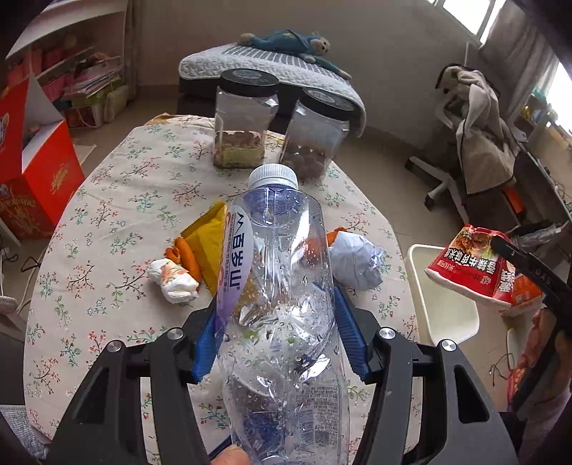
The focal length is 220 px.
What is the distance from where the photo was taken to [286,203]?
0.338 ft

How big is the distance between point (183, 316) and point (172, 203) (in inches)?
6.69

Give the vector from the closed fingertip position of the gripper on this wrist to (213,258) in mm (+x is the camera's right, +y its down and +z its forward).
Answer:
(-78, -10, 113)

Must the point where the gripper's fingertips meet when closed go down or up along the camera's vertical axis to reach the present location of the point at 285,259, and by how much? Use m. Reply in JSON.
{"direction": "up", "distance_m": 0.025}

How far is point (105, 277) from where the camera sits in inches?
8.50

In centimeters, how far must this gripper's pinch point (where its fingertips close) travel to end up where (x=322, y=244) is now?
4.2

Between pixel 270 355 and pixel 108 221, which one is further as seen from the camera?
pixel 108 221

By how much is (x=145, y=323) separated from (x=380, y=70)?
1.393 meters

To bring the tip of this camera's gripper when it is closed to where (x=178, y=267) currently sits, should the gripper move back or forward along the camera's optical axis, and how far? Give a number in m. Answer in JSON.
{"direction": "forward", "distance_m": 0.098}

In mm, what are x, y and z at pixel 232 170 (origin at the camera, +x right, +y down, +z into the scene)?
(-87, -117, 371)

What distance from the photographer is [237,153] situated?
353 millimetres

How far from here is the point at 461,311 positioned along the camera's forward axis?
1.257ft

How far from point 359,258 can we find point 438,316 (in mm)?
423

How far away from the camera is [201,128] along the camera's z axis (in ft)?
1.329

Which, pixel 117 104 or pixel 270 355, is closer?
pixel 270 355

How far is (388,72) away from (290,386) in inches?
54.30

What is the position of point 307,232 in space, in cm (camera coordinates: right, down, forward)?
(1.2, -0.2, 10.5)

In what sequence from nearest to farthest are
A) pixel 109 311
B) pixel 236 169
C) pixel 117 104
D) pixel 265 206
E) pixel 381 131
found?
pixel 265 206 → pixel 109 311 → pixel 236 169 → pixel 117 104 → pixel 381 131

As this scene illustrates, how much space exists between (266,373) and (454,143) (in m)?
1.448

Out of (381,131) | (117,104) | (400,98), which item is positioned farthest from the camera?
(381,131)

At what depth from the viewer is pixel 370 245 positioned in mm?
268

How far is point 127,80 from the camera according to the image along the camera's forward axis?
2.445 feet

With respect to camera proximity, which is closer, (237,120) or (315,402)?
(315,402)

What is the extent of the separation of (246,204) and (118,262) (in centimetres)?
24.6

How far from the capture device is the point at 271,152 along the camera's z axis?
0.430 meters

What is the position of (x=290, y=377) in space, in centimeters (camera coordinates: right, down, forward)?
(0.4, 5.5, 7.4)

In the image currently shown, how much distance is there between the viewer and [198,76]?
47.0 centimetres
